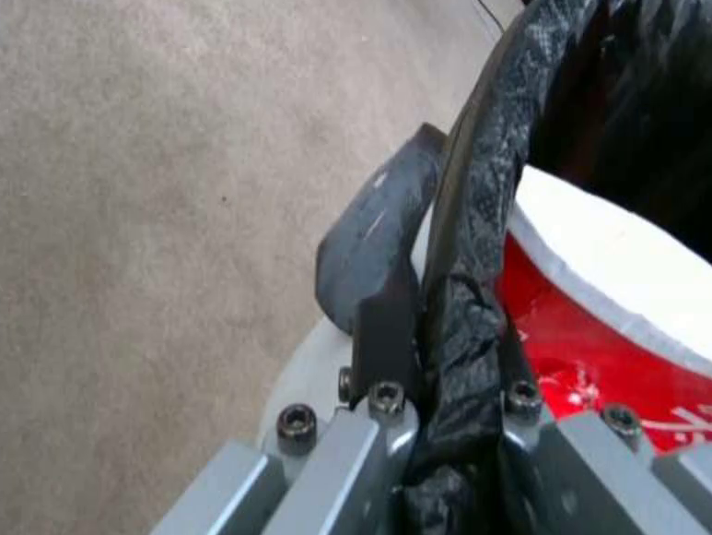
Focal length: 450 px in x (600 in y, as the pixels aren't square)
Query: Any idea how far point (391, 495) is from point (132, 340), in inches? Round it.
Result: 19 inches
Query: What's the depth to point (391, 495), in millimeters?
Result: 81 millimeters
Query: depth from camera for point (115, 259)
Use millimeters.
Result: 518 millimeters
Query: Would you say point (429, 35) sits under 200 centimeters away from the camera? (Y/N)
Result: Y
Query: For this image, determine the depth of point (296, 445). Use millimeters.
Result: 84 millimeters
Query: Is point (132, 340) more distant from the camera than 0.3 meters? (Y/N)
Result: Y
